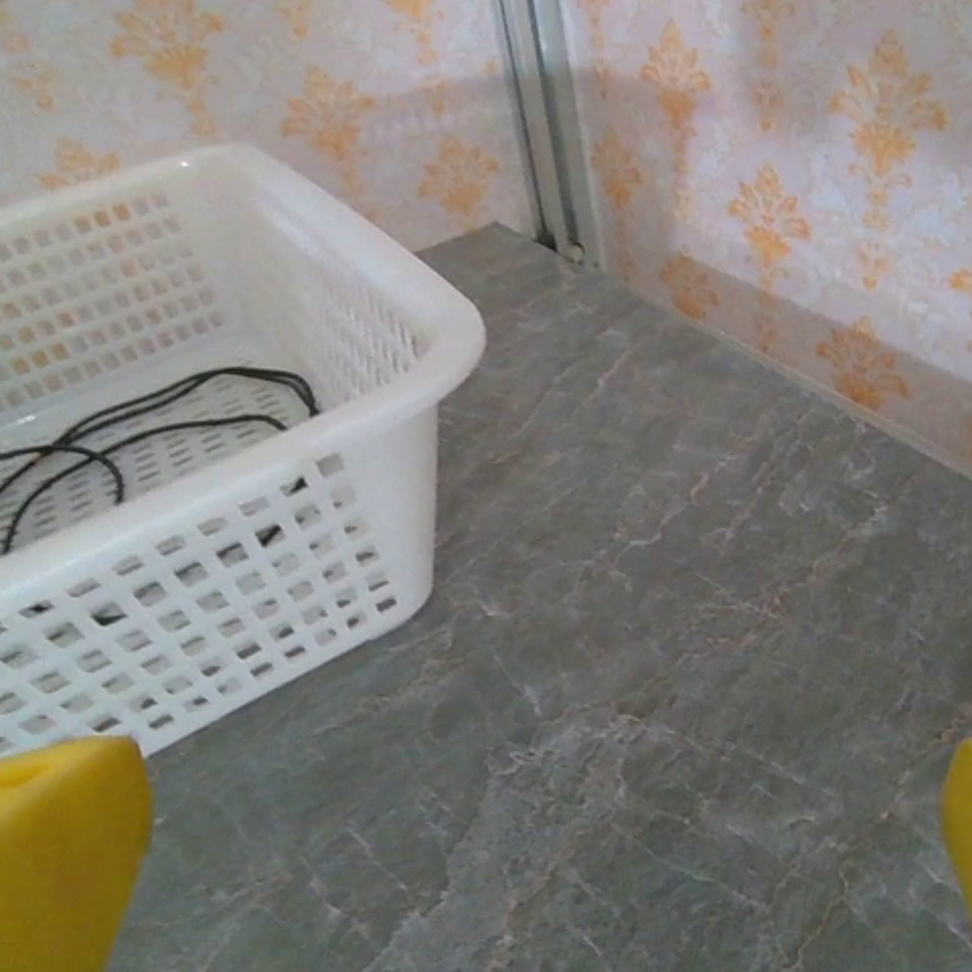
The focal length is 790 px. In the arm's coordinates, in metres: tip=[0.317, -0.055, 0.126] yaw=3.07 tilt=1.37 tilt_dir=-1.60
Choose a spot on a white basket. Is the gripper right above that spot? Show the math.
White basket: pixel (146, 616)
Going straight down, the gripper lands: below the picture
Offset right in the picture ≈ -0.108 m
Offset up in the picture ≈ 0.079 m
Picture right, in the arm's axes = (cos(yaw), sin(yaw)) = (cos(3.07), sin(3.07)) = (-0.997, 0.072)
Picture up, in the arm's axes = (-sin(yaw), cos(yaw)) = (-0.072, -0.997)
Move = offset right * picture right + offset up * picture up = -0.108 * (-0.997, 0.072) + 0.079 * (-0.072, -0.997) = (0.102, -0.087) m
Goal = tip + move = (0.317, -0.055) + (0.102, -0.087) = (0.419, -0.142) m
Distance to move = sqrt(0.102^2 + (-0.087)^2) = 0.134 m
Lined up (within 0.02 m)? 0.134 >= 0.02, so no
